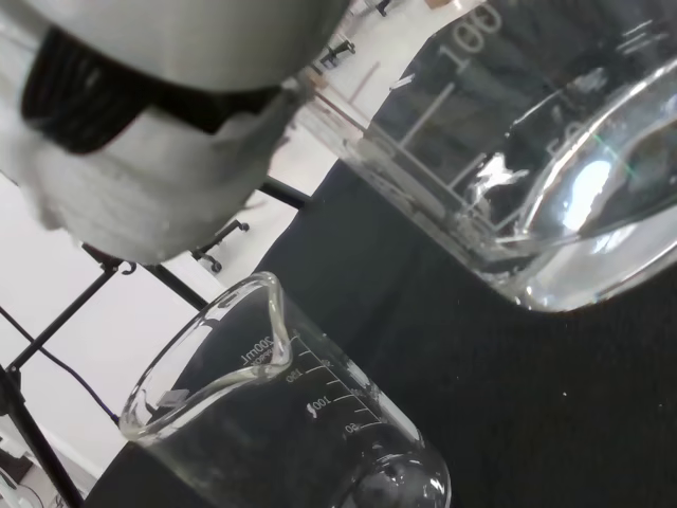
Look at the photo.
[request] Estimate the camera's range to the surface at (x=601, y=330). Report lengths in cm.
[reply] about 24.0 centimetres
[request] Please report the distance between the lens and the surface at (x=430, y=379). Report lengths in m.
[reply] about 0.289 metres
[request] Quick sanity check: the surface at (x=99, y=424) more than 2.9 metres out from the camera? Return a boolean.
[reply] false
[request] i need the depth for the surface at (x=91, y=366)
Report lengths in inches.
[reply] about 60.2 inches
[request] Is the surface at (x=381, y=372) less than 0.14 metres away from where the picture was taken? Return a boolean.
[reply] false
